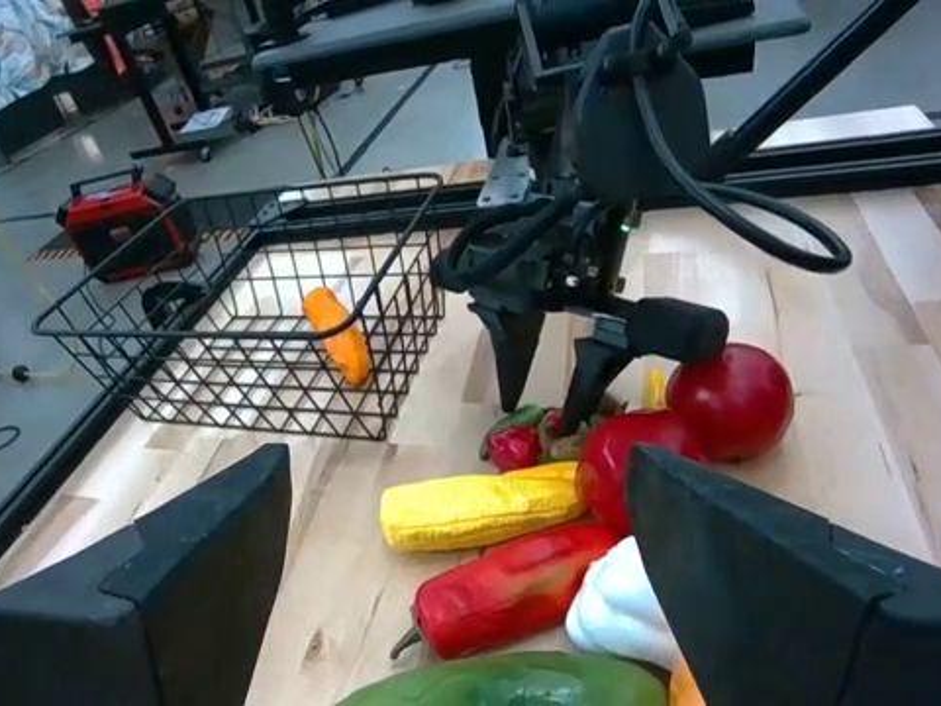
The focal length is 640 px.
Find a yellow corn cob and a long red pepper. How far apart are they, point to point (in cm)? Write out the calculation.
Yellow corn cob: at (461, 510), depth ≈ 36.1 cm
Long red pepper: at (500, 599), depth ≈ 31.6 cm
Difference across the image ≈ 3.7 cm
Depth difference = 36.1 − 31.6 = 4.5 cm
Distance = √(difference across the image² + depth difference²) = √(3.7² + 4.5²) = 5.8 cm
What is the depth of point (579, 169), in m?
0.292
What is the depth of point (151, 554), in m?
0.067
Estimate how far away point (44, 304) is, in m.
2.952
